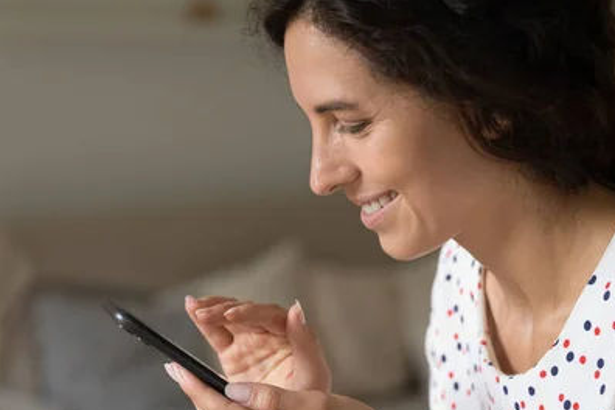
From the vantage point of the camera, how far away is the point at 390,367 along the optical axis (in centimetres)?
324

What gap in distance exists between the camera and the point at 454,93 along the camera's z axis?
3.29 ft

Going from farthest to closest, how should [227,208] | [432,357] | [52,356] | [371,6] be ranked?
[227,208]
[52,356]
[432,357]
[371,6]

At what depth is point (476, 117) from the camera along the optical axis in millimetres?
1023

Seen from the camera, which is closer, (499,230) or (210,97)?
(499,230)

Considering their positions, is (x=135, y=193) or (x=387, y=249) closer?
(x=387, y=249)

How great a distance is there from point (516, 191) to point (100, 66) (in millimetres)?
2238

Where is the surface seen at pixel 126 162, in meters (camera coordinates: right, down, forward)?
(-0.43, -0.10, 3.27)

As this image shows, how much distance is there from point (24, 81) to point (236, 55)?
0.62 meters

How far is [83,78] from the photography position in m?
3.17

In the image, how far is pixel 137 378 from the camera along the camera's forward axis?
2.81 meters

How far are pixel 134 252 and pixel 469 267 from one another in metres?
1.92

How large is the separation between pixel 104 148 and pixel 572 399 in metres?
2.28

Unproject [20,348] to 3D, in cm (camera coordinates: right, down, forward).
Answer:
(-60, 30, 284)

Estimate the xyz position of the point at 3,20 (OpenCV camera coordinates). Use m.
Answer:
(-0.66, -0.40, 2.95)

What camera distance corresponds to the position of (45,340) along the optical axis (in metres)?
2.81

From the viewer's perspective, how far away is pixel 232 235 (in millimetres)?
3355

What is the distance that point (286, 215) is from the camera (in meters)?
3.52

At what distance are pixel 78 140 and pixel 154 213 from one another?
0.80ft

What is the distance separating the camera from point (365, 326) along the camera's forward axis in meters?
3.21

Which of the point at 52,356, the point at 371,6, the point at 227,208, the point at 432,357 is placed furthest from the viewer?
the point at 227,208

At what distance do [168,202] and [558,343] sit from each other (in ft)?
7.69

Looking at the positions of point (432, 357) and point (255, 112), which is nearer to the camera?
point (432, 357)
